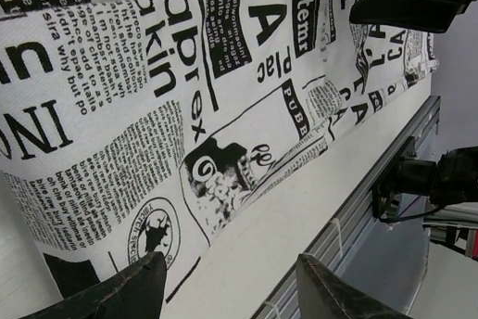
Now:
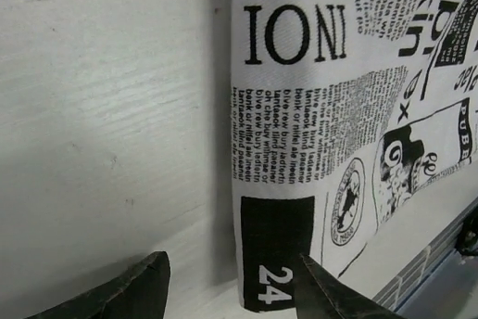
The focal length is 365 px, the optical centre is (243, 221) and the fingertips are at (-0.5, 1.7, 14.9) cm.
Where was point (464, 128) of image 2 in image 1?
[295, 107]
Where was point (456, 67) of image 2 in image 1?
[246, 66]
